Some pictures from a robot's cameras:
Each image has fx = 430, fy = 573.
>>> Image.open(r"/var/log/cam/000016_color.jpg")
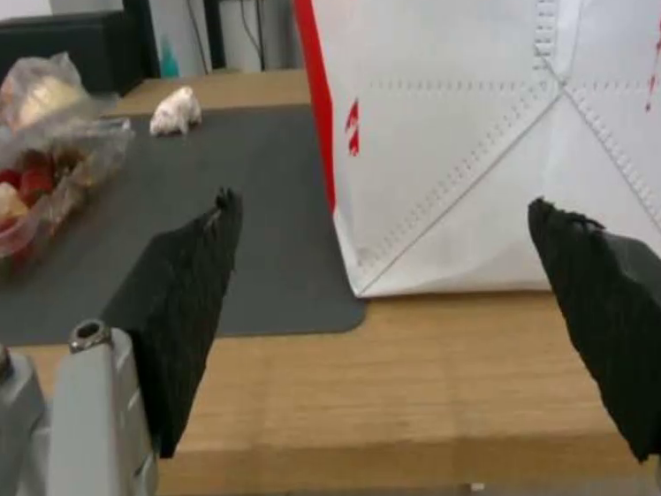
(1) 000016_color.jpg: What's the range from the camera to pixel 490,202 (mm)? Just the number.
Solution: 224
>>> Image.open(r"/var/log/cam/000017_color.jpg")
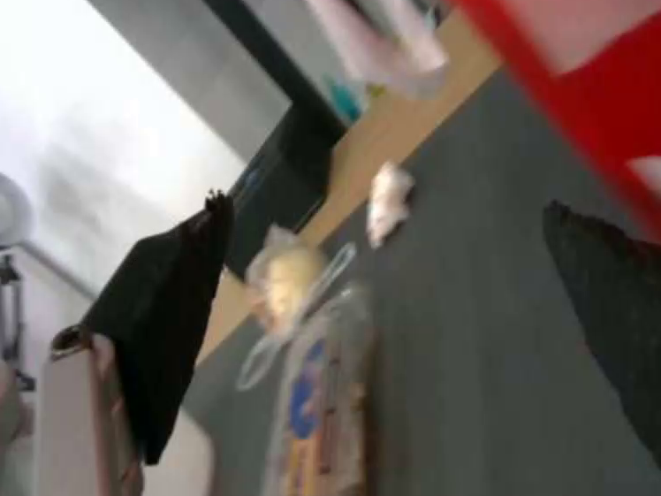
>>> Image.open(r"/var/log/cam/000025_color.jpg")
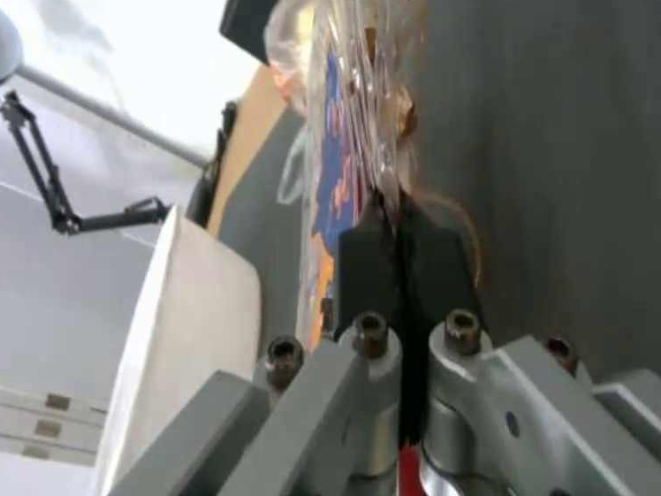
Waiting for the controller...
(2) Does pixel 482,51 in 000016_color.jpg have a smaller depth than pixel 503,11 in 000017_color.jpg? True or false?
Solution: false
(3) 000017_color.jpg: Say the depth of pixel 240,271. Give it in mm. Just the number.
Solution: 731
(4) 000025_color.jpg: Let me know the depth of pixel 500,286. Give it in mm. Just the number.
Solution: 166
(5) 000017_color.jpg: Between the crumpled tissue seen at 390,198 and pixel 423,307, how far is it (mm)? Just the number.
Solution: 110
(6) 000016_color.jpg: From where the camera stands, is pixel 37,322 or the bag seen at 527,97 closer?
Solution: bag seen at 527,97
